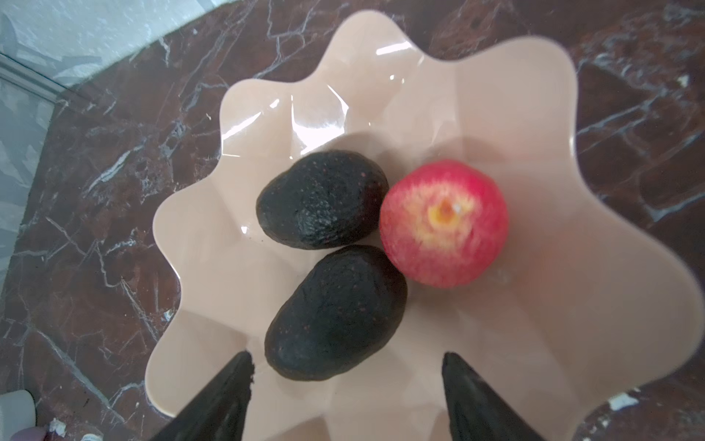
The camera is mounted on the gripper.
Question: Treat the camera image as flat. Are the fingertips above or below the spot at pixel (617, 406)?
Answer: The fingertips appear above the spot at pixel (617, 406) in the camera image.

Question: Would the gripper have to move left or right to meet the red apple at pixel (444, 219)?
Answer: That's right.

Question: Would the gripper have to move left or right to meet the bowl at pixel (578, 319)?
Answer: That's right.

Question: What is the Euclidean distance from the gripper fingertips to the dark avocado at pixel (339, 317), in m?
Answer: 0.03m from the fingertips.

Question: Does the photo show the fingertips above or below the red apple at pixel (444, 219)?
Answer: In the photo, the fingertips are below the red apple at pixel (444, 219).

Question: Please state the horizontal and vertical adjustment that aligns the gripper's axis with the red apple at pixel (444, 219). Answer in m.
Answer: Move the gripper 0.04m right and 0.04m up.

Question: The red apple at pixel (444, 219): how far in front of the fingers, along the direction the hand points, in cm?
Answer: 3cm along the approach axis.

